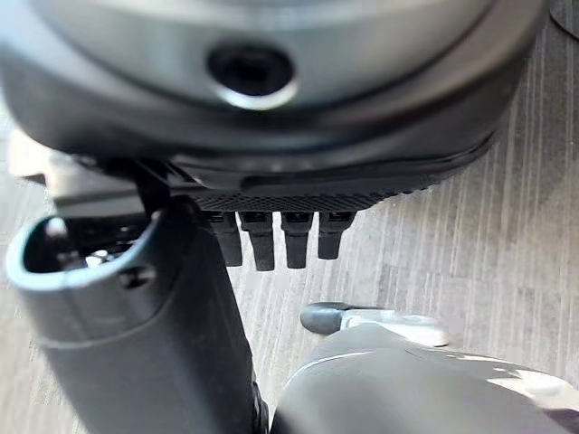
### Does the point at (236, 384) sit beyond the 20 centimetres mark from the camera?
Nope.

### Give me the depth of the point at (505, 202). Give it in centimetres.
61.9 centimetres.

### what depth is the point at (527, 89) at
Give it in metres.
0.641 metres.

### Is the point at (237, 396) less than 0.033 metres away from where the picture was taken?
Nope.

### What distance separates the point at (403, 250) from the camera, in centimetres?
64.1 centimetres.

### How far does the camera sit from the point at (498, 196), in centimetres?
62.3 centimetres.

